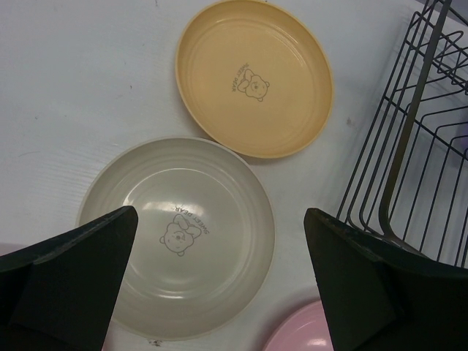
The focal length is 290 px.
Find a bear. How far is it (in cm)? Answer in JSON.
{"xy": [252, 84], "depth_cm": 35.4}
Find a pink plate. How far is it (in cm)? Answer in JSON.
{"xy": [303, 332], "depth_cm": 32.4}
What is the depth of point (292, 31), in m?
0.370
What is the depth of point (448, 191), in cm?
42.3
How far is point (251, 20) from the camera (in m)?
0.362
